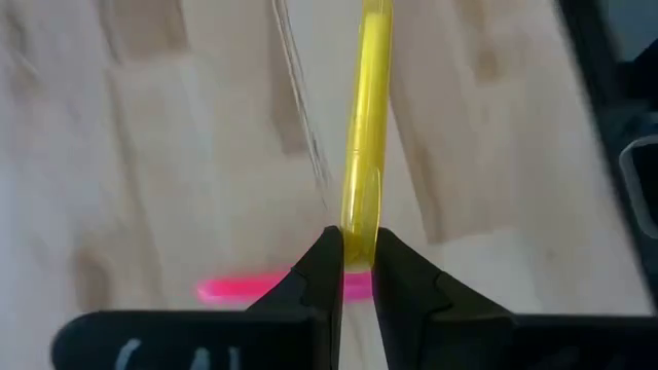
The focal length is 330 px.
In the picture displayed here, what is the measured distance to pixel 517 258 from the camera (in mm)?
148

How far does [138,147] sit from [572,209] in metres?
0.200

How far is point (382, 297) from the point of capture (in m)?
0.089

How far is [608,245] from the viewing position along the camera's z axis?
0.486ft

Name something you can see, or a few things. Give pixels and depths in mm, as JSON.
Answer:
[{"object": "yellow marker", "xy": [367, 122], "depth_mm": 88}]

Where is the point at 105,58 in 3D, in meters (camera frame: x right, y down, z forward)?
(-0.107, -0.062, 0.156)

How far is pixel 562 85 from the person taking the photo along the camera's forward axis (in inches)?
6.06

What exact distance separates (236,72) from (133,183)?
0.070m

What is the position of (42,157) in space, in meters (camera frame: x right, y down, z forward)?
(-0.133, -0.014, 0.152)

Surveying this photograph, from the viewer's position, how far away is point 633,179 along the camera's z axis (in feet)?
0.491

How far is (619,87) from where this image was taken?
153 mm

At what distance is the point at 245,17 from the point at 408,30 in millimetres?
78

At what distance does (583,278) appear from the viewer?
0.482 feet

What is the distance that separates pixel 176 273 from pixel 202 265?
1.2 centimetres

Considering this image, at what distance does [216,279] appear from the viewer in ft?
0.482
